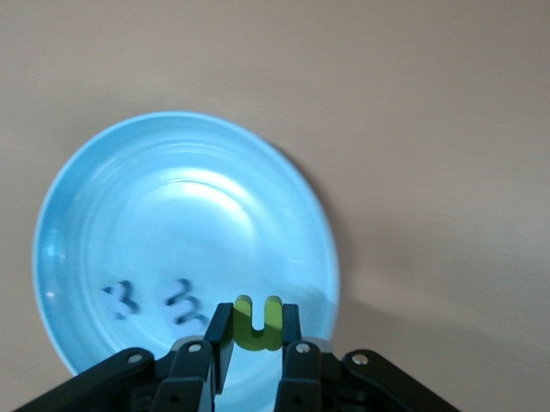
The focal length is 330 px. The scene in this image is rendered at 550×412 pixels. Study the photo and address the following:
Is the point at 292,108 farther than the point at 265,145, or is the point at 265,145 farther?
the point at 292,108

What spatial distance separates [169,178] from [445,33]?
0.190m

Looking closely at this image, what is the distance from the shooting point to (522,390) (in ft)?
0.629

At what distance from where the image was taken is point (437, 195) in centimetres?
19.5

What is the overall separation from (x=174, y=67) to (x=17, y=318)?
0.228 meters

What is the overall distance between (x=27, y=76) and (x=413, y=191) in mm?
286

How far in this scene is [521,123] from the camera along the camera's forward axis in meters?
0.185

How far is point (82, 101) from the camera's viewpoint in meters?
0.238

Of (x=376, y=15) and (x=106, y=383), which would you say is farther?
(x=376, y=15)

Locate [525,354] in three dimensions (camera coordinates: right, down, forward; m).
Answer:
(0.143, 0.084, 0.190)

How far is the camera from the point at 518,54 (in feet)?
0.603

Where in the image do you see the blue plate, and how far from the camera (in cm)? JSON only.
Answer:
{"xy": [186, 222], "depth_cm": 22.2}

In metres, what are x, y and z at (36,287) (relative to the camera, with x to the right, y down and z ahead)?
(-0.161, 0.052, 0.220)

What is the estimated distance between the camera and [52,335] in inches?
8.66

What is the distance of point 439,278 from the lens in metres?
0.197

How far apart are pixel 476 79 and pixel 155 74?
20.2 centimetres

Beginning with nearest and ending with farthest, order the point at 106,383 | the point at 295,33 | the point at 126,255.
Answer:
the point at 106,383 < the point at 295,33 < the point at 126,255

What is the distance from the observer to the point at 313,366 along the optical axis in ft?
0.349
